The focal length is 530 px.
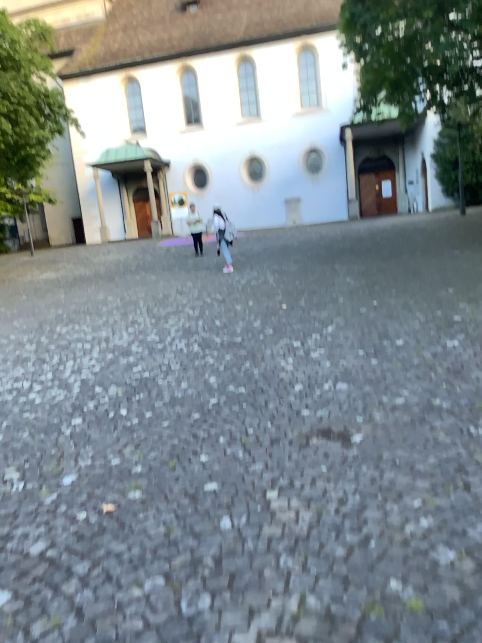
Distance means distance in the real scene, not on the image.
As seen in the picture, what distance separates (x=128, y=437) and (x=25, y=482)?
0.78 metres

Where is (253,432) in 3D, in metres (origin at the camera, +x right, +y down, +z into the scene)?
(0.09, 0.81, 3.66)

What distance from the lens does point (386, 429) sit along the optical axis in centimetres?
345

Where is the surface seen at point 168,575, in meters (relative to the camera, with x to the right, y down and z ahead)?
(-0.29, 1.06, 2.16)

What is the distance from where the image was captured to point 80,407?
468cm

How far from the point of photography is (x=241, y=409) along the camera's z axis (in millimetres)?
4137

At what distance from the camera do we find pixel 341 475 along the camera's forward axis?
9.52 ft

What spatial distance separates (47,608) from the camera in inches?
80.4

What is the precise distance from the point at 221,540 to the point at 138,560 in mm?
369

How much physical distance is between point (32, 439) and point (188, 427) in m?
1.22

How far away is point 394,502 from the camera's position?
2545 mm

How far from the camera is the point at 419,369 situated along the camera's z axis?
4.51 meters

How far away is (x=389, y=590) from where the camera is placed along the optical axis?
1.92 m

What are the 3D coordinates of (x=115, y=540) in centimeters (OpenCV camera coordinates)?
(-58, 105, 246)

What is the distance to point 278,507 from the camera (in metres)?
2.62

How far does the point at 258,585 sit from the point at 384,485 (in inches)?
38.6
